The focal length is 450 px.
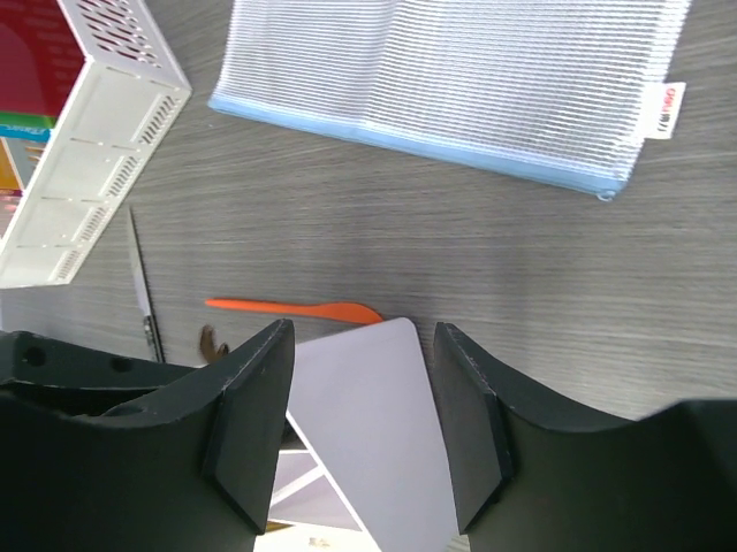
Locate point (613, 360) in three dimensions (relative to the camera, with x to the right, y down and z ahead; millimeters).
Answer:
(130, 45, 239)

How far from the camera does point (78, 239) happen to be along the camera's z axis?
0.502 meters

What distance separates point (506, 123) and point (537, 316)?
112 mm

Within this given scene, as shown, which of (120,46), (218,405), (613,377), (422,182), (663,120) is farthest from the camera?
(120,46)

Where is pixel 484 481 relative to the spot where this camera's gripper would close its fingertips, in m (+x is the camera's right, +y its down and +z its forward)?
(0.024, 0.021, -0.065)

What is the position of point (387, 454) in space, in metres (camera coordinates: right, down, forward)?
(0.009, 0.096, 0.240)

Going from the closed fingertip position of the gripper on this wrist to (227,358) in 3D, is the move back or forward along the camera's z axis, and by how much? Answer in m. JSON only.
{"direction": "back", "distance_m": 0.043}

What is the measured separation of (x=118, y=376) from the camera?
18.6 cm

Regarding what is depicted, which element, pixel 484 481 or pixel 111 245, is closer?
pixel 484 481

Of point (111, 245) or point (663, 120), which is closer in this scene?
point (663, 120)

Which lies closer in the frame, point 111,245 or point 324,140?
point 324,140

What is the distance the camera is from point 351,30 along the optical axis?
310mm

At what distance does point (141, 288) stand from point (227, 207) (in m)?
0.160

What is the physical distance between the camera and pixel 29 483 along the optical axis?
1.55 inches

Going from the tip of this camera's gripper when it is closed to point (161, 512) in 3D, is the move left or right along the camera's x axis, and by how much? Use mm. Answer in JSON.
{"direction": "left", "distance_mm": 26}

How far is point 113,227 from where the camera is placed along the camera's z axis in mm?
500

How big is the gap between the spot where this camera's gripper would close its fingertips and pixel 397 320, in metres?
0.145

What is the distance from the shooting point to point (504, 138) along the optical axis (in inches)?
10.14

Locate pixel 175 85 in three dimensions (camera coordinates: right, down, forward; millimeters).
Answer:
(-172, -169, 396)

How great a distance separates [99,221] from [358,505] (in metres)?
0.439

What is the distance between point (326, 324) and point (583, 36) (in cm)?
24.4

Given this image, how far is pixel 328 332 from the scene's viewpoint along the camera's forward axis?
1.119ft

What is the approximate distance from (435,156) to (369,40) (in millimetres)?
96

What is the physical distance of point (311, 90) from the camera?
33.1cm

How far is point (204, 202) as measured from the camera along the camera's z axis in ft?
1.353

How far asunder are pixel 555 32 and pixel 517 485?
0.251 metres

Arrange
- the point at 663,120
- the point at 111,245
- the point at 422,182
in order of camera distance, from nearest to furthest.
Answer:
the point at 663,120, the point at 422,182, the point at 111,245
